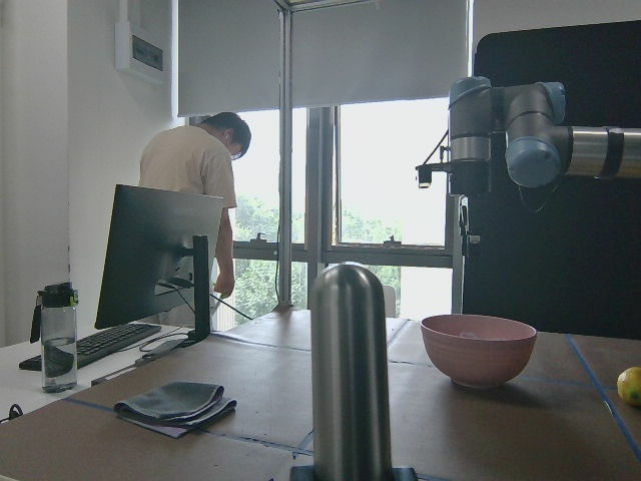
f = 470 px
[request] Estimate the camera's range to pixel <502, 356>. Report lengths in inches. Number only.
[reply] 28.9
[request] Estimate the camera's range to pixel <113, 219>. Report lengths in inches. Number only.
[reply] 39.2
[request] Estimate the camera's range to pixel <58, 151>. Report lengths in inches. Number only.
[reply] 84.1
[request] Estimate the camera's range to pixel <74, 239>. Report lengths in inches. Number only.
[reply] 87.0
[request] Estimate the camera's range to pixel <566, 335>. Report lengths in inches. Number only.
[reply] 45.6
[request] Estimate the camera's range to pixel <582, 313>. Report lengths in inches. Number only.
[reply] 79.2
